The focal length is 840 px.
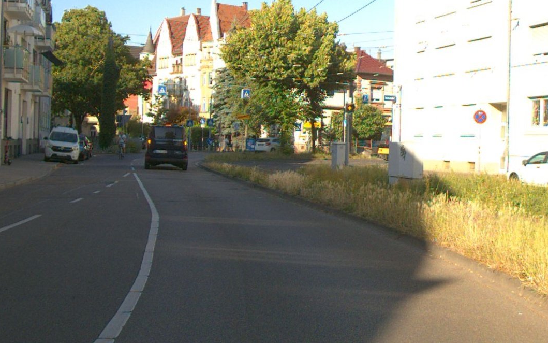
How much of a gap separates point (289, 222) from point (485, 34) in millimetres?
26457

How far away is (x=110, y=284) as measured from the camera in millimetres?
9039

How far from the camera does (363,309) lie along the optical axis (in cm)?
755

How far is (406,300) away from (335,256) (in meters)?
3.10

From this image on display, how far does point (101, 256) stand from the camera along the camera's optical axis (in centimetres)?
1118

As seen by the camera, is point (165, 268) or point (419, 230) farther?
point (419, 230)

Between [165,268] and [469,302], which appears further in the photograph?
[165,268]

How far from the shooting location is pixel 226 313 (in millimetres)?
7450

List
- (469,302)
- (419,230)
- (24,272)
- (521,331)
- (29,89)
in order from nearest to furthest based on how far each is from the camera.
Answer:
(521,331) → (469,302) → (24,272) → (419,230) → (29,89)

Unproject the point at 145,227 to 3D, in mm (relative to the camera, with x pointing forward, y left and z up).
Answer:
(14615, 2197, -916)

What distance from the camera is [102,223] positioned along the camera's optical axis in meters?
15.5

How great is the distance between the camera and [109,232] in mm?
13982

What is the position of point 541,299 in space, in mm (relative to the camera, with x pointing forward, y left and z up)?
(7815, -2525, -1157)

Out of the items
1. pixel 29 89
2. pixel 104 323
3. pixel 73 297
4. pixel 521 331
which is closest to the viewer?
pixel 521 331

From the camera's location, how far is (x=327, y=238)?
13.0 m

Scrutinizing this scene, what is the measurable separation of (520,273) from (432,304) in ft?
4.56

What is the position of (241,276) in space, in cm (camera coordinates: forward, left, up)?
(960, 36, -113)

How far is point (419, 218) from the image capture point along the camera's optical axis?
506 inches

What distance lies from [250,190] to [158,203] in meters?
5.84

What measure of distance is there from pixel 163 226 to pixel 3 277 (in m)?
5.58

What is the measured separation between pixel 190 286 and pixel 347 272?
185 cm

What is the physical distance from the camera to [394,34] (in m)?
48.5

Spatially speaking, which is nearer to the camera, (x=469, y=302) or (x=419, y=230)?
(x=469, y=302)
